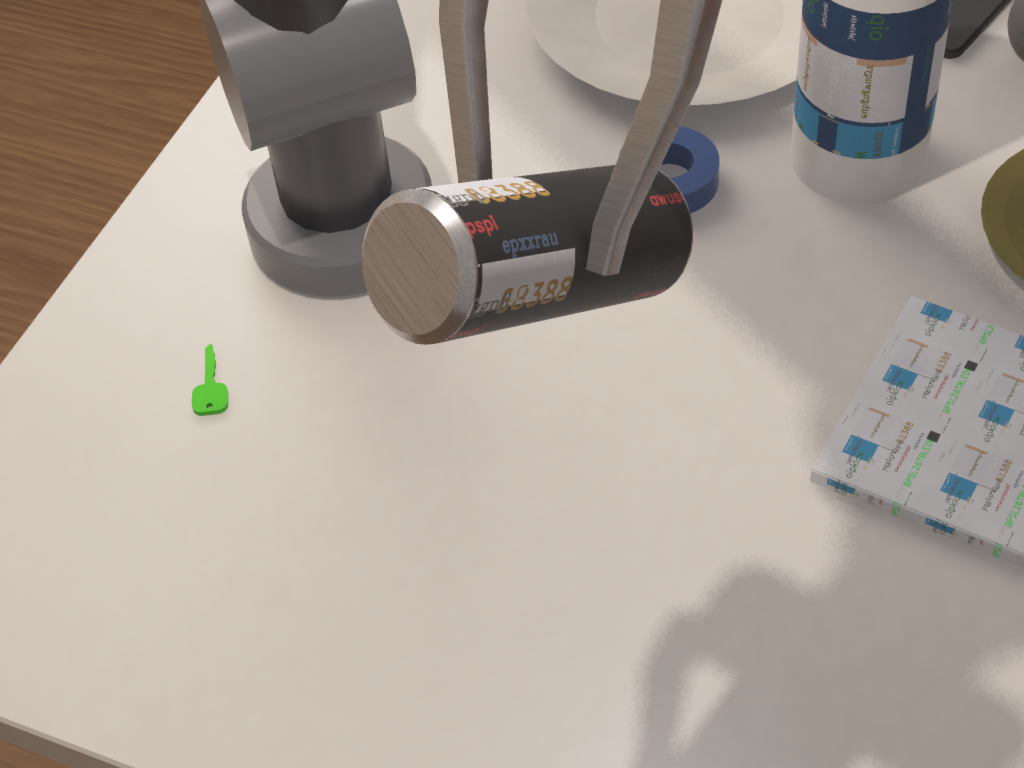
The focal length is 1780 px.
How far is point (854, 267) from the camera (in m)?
1.11
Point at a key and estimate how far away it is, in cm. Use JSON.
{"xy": [210, 390], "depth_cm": 107.4}
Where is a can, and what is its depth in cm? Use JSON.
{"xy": [513, 253], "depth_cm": 60.2}
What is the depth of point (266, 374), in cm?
108.4
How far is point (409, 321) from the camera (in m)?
0.60
